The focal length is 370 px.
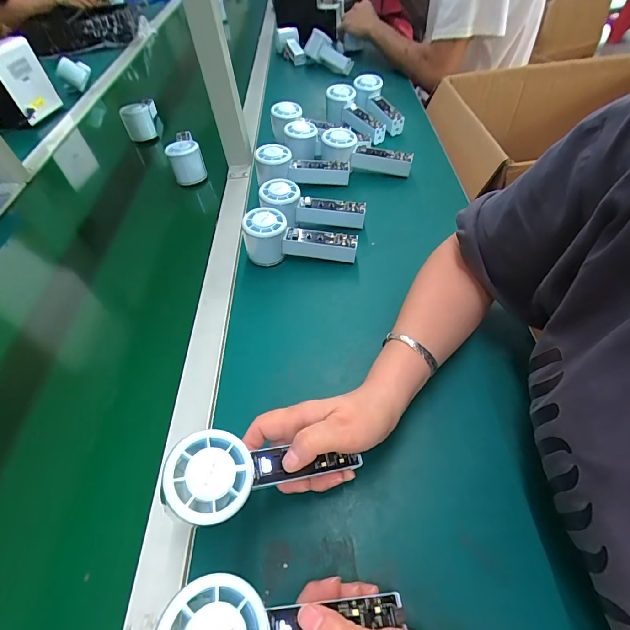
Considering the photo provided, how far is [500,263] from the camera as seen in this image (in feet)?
1.11

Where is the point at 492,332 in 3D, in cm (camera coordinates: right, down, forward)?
(19.6, 1.9, 40.5)

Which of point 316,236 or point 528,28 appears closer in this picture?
point 316,236

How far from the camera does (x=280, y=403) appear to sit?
39.3 centimetres

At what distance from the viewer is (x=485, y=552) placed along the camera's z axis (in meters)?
0.29

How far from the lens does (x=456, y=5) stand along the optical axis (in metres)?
0.78

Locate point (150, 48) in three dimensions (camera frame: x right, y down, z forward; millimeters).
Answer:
(-514, -831, 1140)

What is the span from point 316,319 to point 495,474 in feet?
0.81

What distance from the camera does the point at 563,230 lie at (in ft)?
0.90

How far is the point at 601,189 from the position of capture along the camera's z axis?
240 mm

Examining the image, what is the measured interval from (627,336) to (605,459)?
0.240 ft

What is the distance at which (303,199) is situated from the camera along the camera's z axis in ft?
1.72

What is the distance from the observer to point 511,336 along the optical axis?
40.2 cm

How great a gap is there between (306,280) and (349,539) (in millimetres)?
305

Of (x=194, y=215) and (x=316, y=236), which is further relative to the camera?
(x=194, y=215)

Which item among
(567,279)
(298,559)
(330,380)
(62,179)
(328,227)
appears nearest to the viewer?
(567,279)

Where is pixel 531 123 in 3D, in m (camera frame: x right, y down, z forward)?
(0.515, -0.456, 0.872)

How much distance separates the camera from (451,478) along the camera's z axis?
0.33m

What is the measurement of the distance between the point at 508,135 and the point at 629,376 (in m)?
0.87

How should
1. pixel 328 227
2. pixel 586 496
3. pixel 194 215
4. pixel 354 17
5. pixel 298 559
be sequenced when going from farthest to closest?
pixel 354 17, pixel 194 215, pixel 328 227, pixel 298 559, pixel 586 496

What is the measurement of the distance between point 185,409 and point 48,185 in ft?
2.76

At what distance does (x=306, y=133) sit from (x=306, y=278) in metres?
0.31

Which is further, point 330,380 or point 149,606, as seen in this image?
point 330,380
